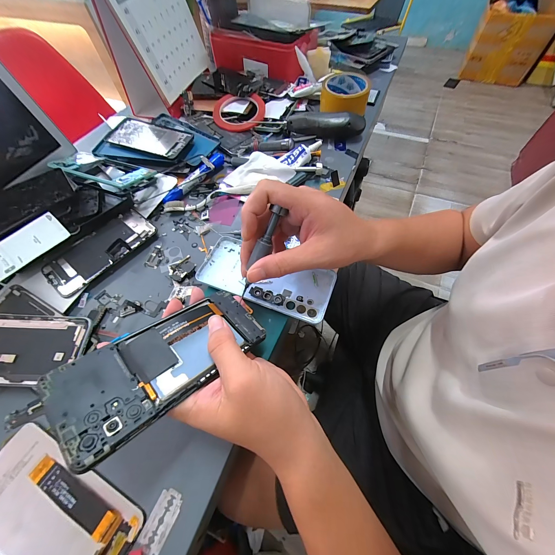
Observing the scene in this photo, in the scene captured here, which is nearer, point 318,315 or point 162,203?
point 318,315

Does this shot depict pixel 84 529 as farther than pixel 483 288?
No

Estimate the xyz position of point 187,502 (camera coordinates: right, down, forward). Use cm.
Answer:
(-8.0, 19.9, 21.2)

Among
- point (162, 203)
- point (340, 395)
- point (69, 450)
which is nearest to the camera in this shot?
point (69, 450)

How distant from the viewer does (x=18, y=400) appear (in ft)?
0.84

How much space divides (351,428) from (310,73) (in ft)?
2.46

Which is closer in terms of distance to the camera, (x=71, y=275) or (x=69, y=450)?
(x=69, y=450)

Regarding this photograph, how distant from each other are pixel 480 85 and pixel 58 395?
287.2 cm

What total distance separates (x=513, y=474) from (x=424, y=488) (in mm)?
205

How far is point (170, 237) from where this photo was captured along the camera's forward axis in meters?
0.36

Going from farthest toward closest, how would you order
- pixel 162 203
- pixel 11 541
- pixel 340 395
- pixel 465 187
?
pixel 465 187
pixel 340 395
pixel 162 203
pixel 11 541

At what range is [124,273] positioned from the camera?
1.093 ft

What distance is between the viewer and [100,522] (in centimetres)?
20.0

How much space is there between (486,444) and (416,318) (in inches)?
10.71

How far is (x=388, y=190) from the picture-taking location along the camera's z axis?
4.634 ft

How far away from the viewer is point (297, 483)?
0.589 ft

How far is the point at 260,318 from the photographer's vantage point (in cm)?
27.9

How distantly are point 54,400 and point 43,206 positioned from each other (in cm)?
31.9

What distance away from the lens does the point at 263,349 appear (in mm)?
258

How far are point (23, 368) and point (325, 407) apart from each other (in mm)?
476

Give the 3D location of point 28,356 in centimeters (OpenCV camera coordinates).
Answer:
(-26.8, 8.5, 25.9)

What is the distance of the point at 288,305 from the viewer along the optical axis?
0.28m

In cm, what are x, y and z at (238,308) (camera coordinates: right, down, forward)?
(-4.1, 3.3, 25.2)
